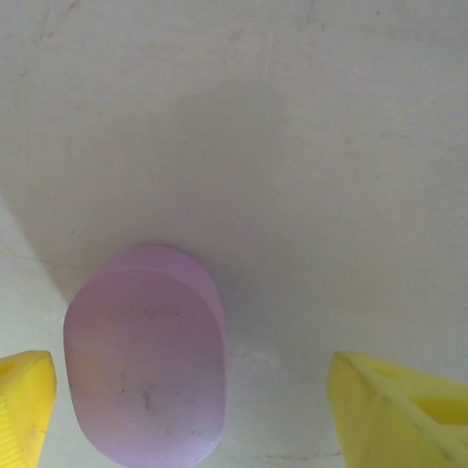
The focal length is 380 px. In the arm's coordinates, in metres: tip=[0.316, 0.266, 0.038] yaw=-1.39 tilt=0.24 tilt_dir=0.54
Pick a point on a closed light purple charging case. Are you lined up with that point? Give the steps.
Closed light purple charging case: pixel (147, 374)
Where the gripper would land: (191, 370)
Gap right in the picture ≈ -0.010 m
Gap up in the picture ≈ 0.000 m
Picture right, in the arm's axes = (cos(yaw), sin(yaw)) = (cos(-1.39), sin(-1.39)) = (0.180, -0.984)
Picture up, in the arm's axes = (-sin(yaw), cos(yaw)) = (0.984, 0.180)
Move = gap right × picture right + gap up × picture up = -0.010 × (0.180, -0.984) + 0.000 × (0.984, 0.180) = (-0.002, 0.010) m
New position = tip + move = (0.316, 0.266) + (-0.002, 0.010) = (0.314, 0.276) m
Length of the move = √((-0.002)² + 0.010²) = 0.010 m
Lined up (within 0.02 m)? 0.010 < 0.02, so yes
